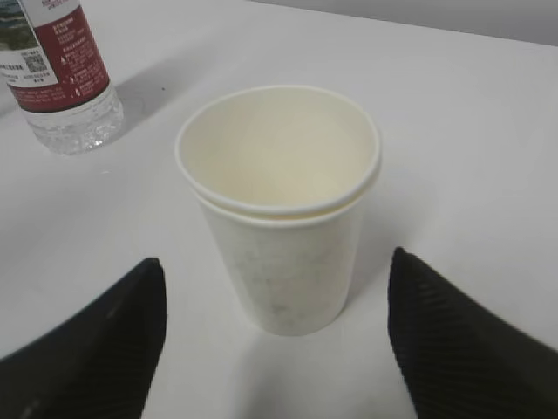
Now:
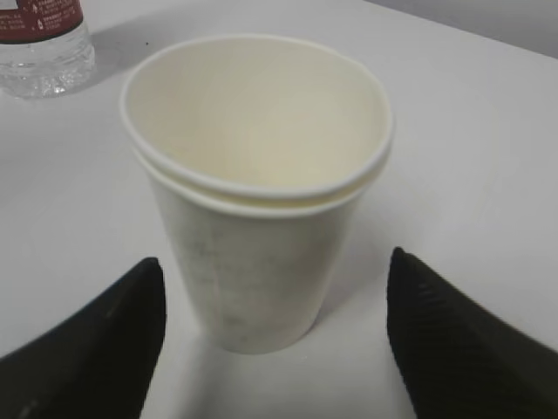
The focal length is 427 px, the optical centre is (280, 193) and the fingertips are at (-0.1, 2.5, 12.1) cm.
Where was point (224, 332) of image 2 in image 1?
[274, 320]
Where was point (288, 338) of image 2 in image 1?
[324, 319]
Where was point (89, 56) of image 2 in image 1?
[118, 109]
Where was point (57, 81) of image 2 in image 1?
[95, 135]
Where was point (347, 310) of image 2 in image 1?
[371, 290]
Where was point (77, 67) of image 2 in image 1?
[110, 121]
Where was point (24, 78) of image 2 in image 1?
[68, 138]
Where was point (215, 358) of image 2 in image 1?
[266, 343]
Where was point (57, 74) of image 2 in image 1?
[95, 130]
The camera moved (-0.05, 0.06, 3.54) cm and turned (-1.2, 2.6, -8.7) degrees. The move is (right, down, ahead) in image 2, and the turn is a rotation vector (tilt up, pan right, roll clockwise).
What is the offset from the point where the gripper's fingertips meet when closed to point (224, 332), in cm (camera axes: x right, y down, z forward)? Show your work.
Match in image 1: (274, 320)
Lens distortion: small
Without the rotation = (274, 320) rotated by (1.2, -2.6, 8.7) degrees = (236, 307)
Shift in y = 307 - 332 = -25 px
Pixels from centre = 307 - 193 = 114 px
Depth = (focal length * move down - pixels from centre * move ahead) / shift = (427 * 0.06 - 114 * 3.54) / (-25) = (25.62 - 403.56) / (-25) = -377.94 / (-25) = 15.1 cm
Right of the camera = (x - centre x) * depth / focal length = (224 - 280) * 15.1 / 427 = -2.0 cm
Down from the camera = (y - centre y) * depth / focal length = (332 - 193) * 15.1 / 427 = 4.9 cm
Offset = (right, down, depth) - fingertips = (-2.0, 4.9, 15.1) - (-0.1, 2.5, 12.1) = (-1.9, 2.4, 3.0) cm
Is that point where the fingertips would close? no
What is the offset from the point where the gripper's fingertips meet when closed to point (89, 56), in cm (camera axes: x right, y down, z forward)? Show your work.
Match in image 1: (118, 109)
Lens distortion: small
Without the rotation = (118, 109) rotated by (1.2, -2.6, 8.7) degrees = (110, 72)
Shift in x = 110 - 89 = 21 px
Pixels from centre = 110 - 280 = -170 px
Depth = (focal length * move right - pixels from centre * move ahead) / shift = (427 * (-0.05) - (-170) * 3.54) / 21 = (-21.35 - (-601.8)) / 21 = 580.45 / 21 = 27.6 cm
Right of the camera = (x - centre x) * depth / focal length = (89 - 280) * 27.6 / 427 = -12.3 cm
Down from the camera = (y - centre y) * depth / focal length = (56 - 193) * 27.6 / 427 = -8.9 cm
Offset = (right, down, depth) - fingertips = (-12.3, -8.9, 27.6) - (-0.1, 2.5, 12.1) = (-12.2, -11.4, 15.5) cm
Is that point where the fingertips would close? no
